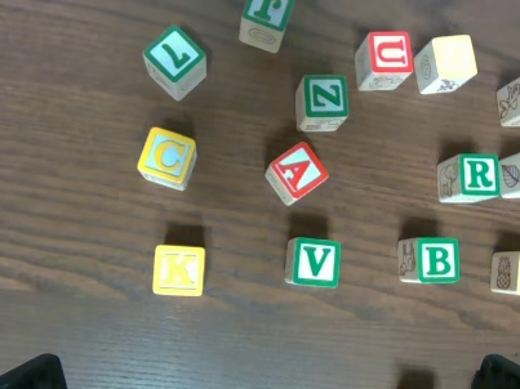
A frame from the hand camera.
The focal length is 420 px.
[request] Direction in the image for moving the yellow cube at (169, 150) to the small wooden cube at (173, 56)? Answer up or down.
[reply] Up
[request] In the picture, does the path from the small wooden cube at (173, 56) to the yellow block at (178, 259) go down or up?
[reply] Down
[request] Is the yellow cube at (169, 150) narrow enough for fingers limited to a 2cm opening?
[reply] No
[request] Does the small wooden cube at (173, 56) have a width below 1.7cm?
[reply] No
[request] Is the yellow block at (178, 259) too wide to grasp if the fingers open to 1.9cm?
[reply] Yes
